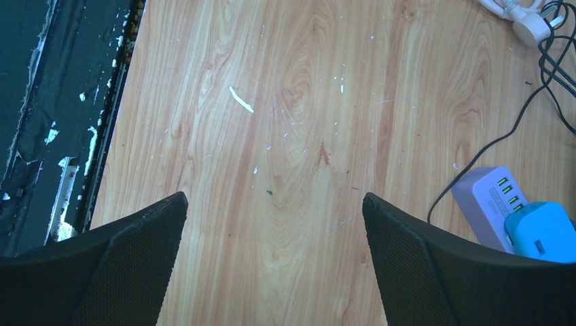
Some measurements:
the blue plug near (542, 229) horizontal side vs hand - Right.
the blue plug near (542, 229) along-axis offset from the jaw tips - 4.8 cm.
